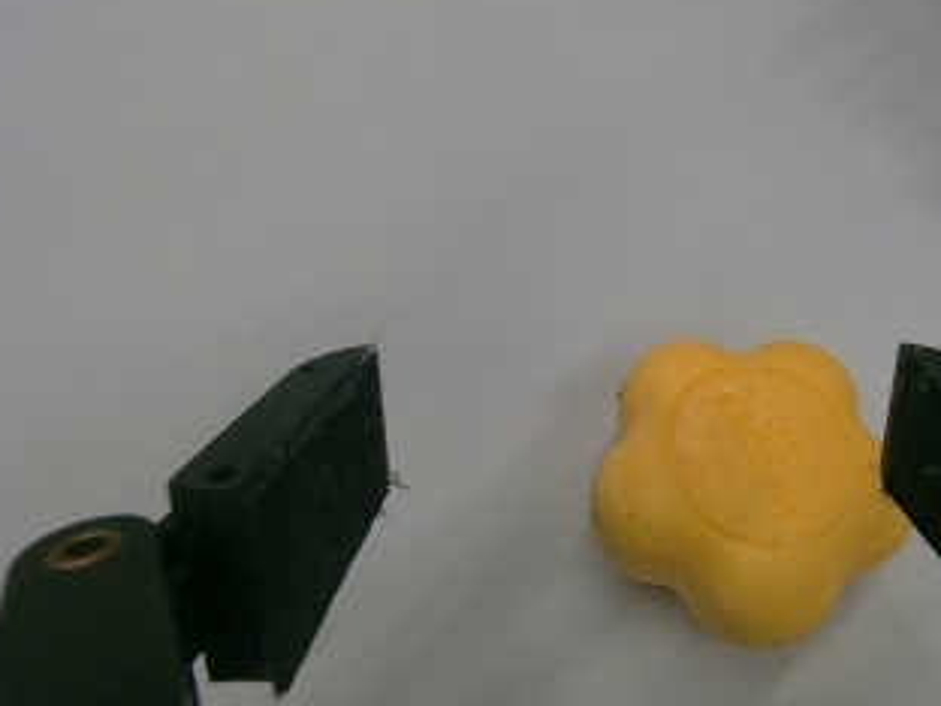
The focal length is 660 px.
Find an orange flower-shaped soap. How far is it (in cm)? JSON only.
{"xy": [749, 487], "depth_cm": 12.4}
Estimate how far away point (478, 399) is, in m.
0.170
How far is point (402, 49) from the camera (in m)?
0.243
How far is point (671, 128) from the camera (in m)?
0.225
